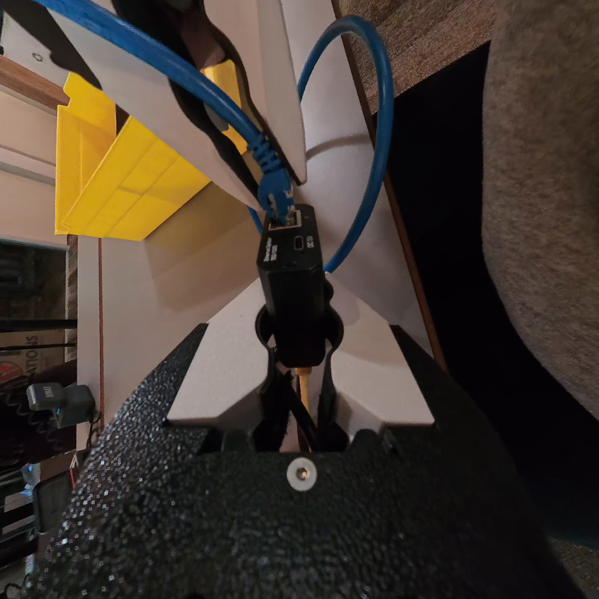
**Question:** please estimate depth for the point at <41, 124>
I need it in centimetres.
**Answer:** 354.2 cm

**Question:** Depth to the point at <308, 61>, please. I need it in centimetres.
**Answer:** 18.0 cm

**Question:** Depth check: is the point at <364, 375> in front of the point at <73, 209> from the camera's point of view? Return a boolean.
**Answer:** True

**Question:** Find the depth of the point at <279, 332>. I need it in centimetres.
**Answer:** 9.4 cm

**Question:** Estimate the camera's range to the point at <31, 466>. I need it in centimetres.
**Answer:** 281.1 cm

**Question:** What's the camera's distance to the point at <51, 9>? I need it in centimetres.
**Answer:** 7.6 cm

